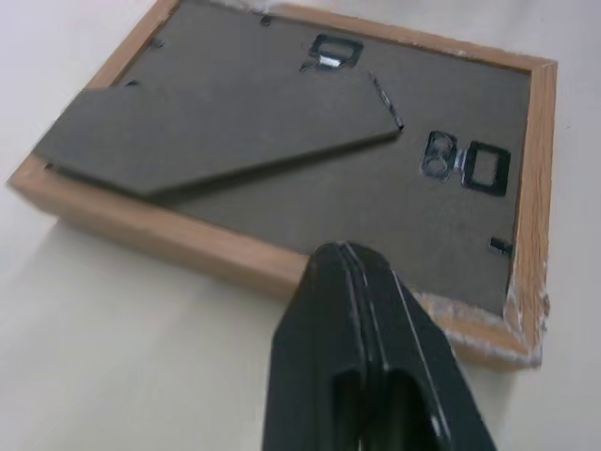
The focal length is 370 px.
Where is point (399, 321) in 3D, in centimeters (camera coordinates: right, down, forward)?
(1.7, 1.6, 6.3)

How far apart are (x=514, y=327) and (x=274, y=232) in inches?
2.94

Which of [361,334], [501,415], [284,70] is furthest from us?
[284,70]

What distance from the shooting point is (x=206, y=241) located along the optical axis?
117 mm

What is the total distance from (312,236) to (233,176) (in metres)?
0.033

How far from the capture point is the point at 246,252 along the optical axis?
0.115 m

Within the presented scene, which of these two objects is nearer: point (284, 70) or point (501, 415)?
point (501, 415)

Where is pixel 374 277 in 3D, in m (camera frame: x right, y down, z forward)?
(0.014, 0.010, 0.071)

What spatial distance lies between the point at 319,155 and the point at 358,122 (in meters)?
0.021

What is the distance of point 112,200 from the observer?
0.125 meters

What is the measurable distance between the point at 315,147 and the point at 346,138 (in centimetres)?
1.2

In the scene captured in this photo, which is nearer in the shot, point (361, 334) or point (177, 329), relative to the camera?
point (361, 334)

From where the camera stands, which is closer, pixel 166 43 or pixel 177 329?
pixel 177 329

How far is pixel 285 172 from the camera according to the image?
0.418ft

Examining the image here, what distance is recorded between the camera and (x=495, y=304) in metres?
0.106

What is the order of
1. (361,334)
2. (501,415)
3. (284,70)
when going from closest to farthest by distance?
(361,334) < (501,415) < (284,70)

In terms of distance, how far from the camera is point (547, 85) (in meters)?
0.156

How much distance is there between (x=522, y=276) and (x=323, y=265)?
2.79 inches

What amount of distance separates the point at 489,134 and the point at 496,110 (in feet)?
0.047

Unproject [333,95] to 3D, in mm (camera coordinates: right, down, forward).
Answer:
(13, -53, 148)

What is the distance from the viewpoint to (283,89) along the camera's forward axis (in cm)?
15.0

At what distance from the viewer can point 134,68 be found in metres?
0.159

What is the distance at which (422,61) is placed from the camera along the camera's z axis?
6.39 inches
